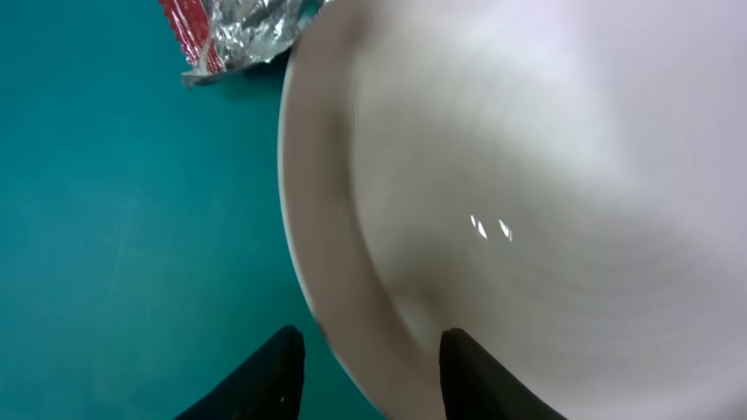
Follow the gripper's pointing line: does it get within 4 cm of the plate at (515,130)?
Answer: no
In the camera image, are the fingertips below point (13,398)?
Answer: no
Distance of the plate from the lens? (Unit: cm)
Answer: approx. 11.2 cm
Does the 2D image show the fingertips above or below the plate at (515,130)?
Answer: below
